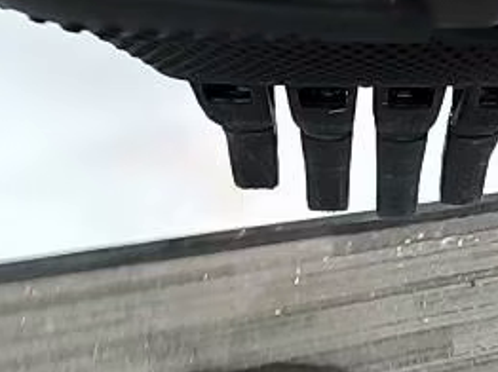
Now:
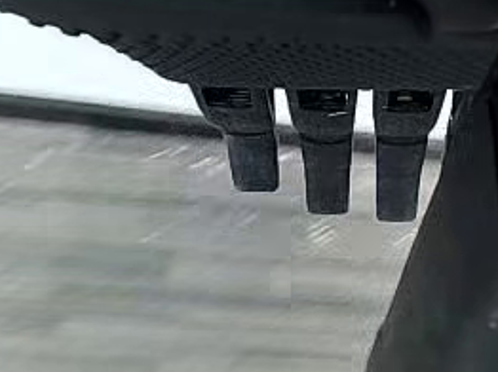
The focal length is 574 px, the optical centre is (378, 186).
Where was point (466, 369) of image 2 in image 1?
on the gripper
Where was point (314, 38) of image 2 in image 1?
on the gripper
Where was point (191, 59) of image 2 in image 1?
on the gripper
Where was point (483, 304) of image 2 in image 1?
on the gripper
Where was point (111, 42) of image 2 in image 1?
on the gripper
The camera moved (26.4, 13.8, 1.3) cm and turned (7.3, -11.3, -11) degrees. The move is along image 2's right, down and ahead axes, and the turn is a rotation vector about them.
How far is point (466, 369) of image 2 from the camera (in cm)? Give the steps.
Same point in image 1: it moves with the camera, so can't triangulate
Depth ≈ 7.0 cm
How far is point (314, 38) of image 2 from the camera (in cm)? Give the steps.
Same point in image 1: it moves with the camera, so can't triangulate
Depth ≈ 6.9 cm
